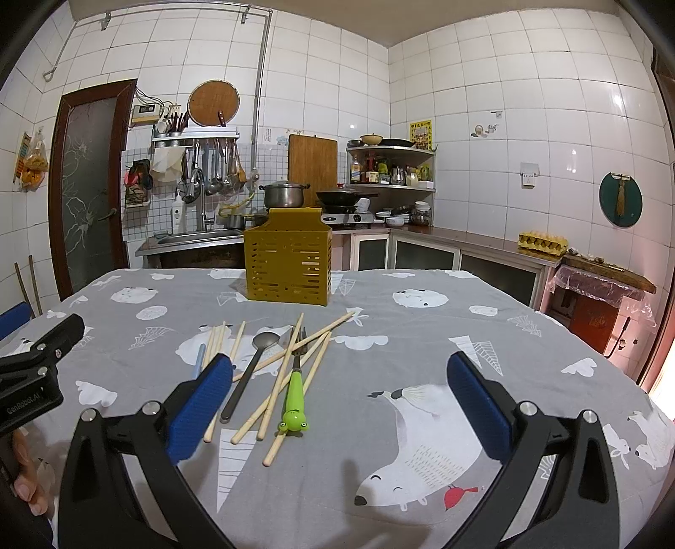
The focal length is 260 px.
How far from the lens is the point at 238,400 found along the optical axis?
21.8cm

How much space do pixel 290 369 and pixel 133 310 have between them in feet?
1.14

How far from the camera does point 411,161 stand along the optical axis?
79.28 inches

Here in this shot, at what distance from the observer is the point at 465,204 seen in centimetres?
179.4

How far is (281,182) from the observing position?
4.804 feet

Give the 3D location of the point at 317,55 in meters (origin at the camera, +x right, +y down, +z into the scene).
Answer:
(-0.176, -1.903, 1.618)

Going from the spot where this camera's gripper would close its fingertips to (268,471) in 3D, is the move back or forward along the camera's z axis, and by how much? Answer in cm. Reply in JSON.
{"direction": "forward", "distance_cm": 1.9}

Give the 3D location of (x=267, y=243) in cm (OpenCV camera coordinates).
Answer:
(-12.3, -6.0, 43.7)

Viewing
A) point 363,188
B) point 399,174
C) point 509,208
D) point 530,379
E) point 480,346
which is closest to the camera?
point 530,379

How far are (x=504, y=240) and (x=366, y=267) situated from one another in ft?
3.26

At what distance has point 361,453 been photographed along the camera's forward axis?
0.17 metres

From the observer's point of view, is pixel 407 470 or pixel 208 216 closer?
pixel 407 470

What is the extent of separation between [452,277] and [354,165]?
173.3cm

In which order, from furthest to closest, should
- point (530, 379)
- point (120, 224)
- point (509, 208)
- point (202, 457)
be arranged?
point (509, 208) → point (120, 224) → point (530, 379) → point (202, 457)

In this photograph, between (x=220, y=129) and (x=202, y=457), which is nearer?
(x=202, y=457)

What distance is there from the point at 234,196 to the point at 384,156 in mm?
1283

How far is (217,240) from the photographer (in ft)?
3.67

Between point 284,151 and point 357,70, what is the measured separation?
1161mm

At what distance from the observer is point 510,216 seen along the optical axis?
150.3 centimetres

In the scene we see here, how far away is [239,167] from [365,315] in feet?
5.08

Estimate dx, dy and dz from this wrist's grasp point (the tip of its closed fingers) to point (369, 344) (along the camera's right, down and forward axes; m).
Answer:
(0.040, 0.052, 0.203)

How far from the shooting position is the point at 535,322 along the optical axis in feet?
1.19

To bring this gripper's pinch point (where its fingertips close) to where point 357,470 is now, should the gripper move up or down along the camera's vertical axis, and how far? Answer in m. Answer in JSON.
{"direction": "down", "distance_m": 0.107}

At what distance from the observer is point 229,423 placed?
0.620ft

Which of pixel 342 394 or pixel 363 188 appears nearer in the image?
pixel 342 394

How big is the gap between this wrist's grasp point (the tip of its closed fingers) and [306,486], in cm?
11.4

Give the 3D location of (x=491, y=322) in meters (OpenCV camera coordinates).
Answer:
(0.260, 0.076, 0.382)
